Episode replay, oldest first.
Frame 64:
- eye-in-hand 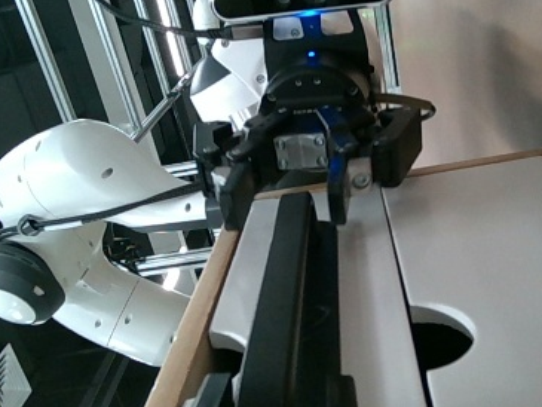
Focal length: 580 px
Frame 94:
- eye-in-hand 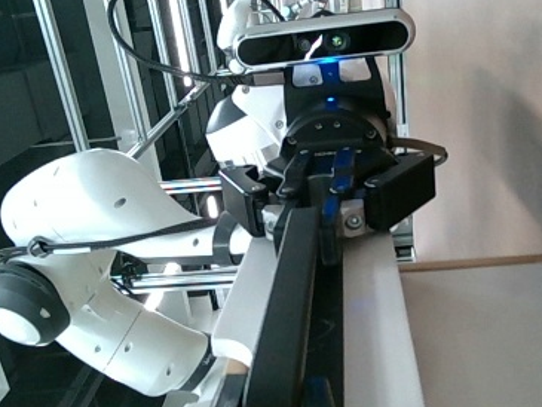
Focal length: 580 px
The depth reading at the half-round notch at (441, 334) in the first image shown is 21.8 centimetres.
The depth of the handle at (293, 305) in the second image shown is 17.6 centimetres.
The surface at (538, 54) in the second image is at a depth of 39.5 centimetres.
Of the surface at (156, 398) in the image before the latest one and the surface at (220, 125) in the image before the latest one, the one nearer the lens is the surface at (156, 398) in the image before the latest one.
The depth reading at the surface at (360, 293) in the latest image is 23.8 centimetres.
